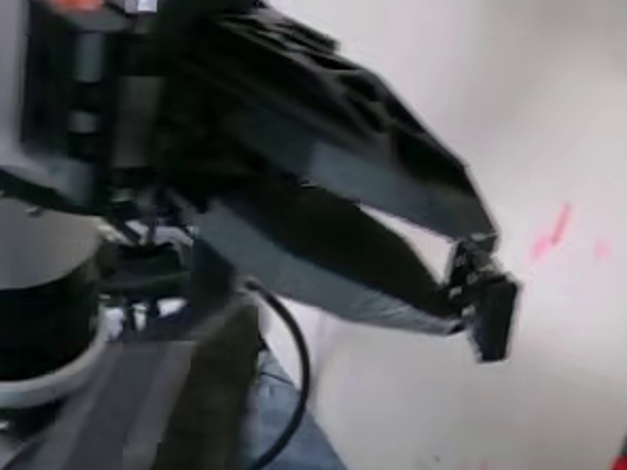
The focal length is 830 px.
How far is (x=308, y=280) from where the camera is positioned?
0.503 feet

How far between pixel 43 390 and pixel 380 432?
13.0 centimetres

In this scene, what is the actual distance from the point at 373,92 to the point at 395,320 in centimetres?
4.1

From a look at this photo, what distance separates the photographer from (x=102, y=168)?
0.557ft

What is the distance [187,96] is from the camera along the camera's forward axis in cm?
16.7

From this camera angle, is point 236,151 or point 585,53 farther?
point 585,53

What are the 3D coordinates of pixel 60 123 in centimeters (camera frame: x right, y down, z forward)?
(-4.9, -2.2, 17.0)

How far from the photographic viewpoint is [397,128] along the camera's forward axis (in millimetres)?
142

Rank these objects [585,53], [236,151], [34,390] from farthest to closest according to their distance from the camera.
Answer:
[34,390]
[585,53]
[236,151]

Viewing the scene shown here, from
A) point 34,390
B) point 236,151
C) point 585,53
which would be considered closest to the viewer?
point 236,151

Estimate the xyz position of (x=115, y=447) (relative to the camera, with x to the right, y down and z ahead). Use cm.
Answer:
(-1.5, 1.7, 6.6)

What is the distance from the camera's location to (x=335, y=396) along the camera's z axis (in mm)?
369

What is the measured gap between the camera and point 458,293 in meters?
0.133

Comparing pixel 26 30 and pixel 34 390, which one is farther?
pixel 34 390

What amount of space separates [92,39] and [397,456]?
208 mm

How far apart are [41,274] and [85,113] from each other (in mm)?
151

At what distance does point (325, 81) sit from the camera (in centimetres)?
14.5

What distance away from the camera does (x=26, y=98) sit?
0.594 feet

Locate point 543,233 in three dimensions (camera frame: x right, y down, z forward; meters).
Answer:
(0.075, 0.000, 0.266)

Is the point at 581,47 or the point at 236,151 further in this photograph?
the point at 581,47

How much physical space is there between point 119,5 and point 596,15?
0.552 ft

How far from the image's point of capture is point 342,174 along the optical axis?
139mm

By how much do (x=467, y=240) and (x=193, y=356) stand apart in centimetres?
6.4
